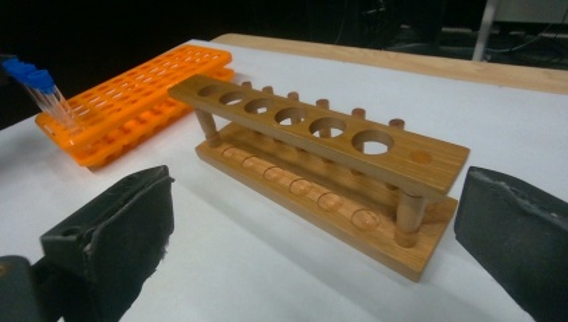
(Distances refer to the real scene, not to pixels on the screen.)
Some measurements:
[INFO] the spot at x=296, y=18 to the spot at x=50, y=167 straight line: 62.4 inches
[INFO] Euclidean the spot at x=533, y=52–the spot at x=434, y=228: 76.2 inches
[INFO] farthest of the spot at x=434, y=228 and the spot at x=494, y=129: The spot at x=494, y=129
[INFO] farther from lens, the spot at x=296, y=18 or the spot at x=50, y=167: The spot at x=296, y=18
